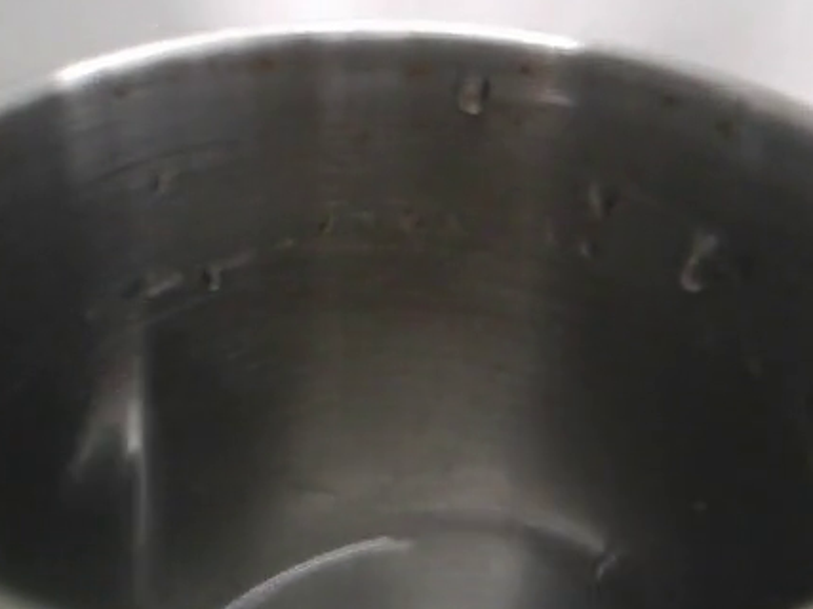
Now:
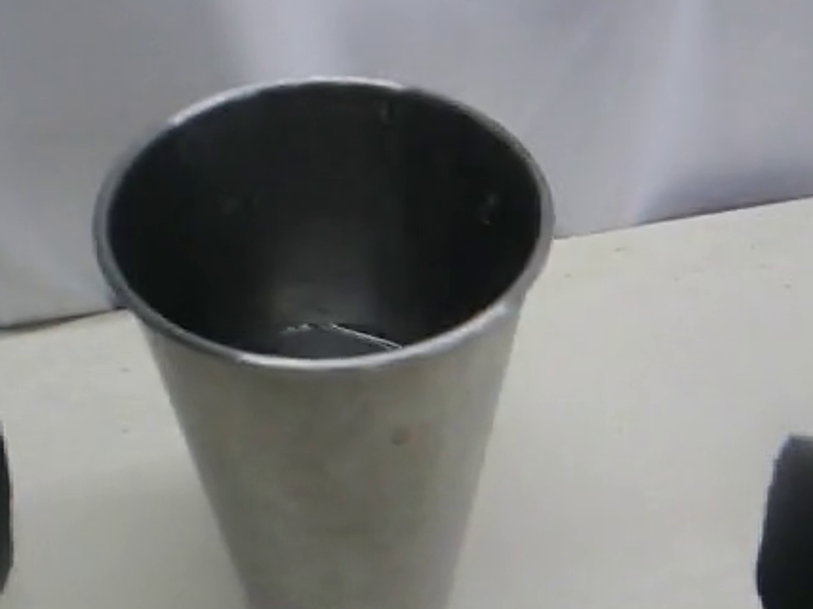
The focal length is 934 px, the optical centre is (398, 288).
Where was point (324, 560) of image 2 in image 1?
out of view
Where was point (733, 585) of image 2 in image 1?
out of view
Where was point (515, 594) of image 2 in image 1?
out of view
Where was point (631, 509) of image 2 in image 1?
out of view
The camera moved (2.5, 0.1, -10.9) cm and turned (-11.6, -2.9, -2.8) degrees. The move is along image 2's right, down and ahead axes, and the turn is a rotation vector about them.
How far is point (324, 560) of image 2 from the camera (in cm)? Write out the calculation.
In image 1: out of view, so can't triangulate
Depth ≈ 21.9 cm
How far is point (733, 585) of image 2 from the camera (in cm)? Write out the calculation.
In image 1: out of view, so can't triangulate
Depth ≈ 29.0 cm
